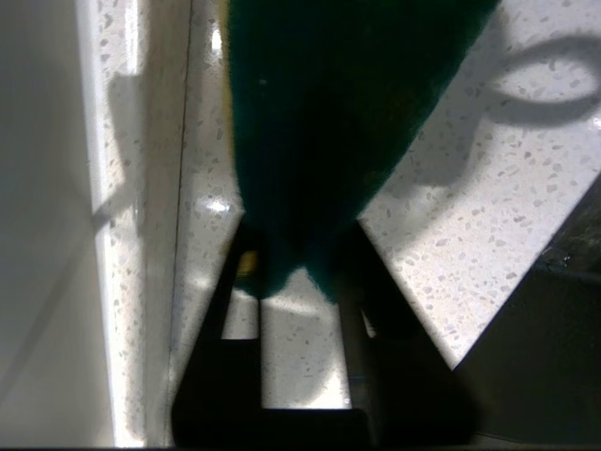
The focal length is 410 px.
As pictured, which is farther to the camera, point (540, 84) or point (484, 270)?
point (484, 270)

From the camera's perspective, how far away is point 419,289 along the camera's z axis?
0.603ft

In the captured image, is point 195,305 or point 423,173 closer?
point 423,173

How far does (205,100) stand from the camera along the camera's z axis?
14.4 centimetres

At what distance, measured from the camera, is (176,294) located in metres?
0.19

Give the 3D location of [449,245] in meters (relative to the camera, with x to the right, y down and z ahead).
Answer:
(0.059, 0.008, 0.170)

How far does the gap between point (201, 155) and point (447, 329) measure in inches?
5.34

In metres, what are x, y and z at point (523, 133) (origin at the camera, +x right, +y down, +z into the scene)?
(0.075, -0.031, 0.144)

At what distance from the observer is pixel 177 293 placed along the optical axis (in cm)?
19.4

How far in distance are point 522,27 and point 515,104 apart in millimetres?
24

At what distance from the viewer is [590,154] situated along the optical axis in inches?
5.85

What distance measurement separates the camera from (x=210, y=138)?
0.15 m

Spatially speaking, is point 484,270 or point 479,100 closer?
point 479,100

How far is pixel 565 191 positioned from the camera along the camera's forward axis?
157 mm

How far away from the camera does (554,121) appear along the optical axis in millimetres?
142
